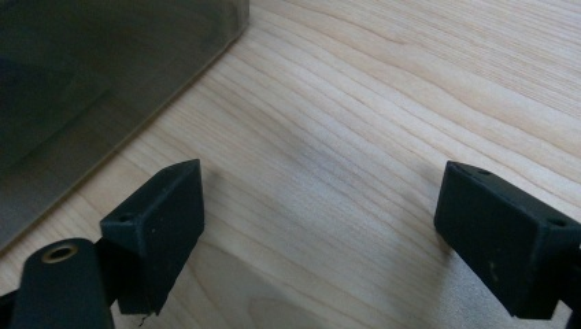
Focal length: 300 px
- the spot at pixel 465,118 vs the spot at pixel 19,122 farther: the spot at pixel 465,118
- box wall pixel: 103,76
